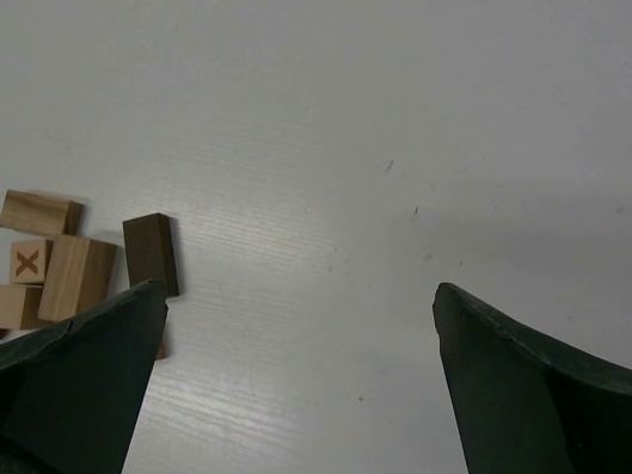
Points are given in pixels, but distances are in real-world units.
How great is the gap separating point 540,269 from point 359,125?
149 mm

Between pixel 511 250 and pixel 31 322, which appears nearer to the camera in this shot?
pixel 511 250

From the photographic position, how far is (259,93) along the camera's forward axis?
342 millimetres

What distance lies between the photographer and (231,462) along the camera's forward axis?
307 mm

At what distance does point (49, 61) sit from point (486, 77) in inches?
13.66

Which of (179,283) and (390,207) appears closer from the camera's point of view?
(390,207)

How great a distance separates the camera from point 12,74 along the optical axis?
0.39m

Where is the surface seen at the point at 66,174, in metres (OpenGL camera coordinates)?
(-0.196, 0.049, -0.366)

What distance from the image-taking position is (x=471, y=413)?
0.374 ft

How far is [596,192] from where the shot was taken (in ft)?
0.94

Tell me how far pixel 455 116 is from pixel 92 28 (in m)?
0.30

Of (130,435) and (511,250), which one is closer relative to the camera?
(130,435)

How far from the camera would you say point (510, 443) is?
90mm

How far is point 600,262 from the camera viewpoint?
28.0 centimetres

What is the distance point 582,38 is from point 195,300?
311mm

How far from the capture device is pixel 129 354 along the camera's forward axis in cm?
12.3

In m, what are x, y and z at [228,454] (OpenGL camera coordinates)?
(-0.057, -0.143, -0.308)

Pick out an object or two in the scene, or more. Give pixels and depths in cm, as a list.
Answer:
- X-marked cube (28, 263): 32.6 cm
